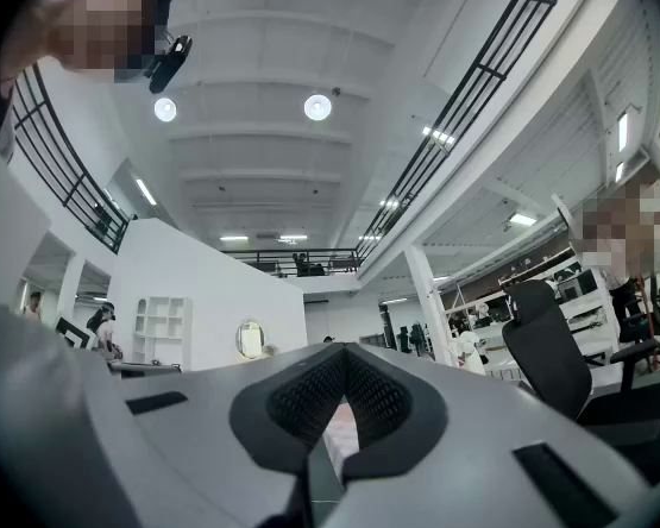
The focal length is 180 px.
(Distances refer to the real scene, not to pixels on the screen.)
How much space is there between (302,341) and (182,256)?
271.8cm

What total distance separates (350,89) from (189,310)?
578.9 cm

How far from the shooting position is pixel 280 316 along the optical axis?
2937 mm

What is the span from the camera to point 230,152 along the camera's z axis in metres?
4.614

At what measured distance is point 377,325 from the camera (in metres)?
5.980

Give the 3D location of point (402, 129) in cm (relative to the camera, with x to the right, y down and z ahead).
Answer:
(214.5, -412.0, 436.7)

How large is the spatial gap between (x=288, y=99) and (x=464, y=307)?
5768 mm

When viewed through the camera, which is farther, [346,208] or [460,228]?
[346,208]

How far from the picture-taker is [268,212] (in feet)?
23.349

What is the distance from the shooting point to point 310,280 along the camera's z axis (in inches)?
191.60

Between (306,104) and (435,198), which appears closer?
(435,198)

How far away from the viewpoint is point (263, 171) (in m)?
5.341

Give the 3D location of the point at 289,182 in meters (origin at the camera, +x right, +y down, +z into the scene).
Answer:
(-1.456, -2.842, 5.927)

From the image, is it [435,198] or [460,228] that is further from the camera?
[460,228]

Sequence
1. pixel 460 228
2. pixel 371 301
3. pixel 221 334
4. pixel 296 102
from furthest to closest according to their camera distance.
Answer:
1. pixel 371 301
2. pixel 296 102
3. pixel 460 228
4. pixel 221 334

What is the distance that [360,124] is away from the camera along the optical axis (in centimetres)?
427.9

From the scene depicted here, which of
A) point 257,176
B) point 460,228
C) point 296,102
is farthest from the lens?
point 257,176

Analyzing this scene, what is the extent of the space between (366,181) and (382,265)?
99.14 inches

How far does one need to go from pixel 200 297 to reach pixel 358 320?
184.97 inches

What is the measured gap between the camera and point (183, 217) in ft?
21.343

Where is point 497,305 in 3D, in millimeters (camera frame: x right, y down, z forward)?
(6340, 1675, 5148)

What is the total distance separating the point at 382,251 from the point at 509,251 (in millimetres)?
2344

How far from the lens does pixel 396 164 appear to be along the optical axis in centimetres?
558.7
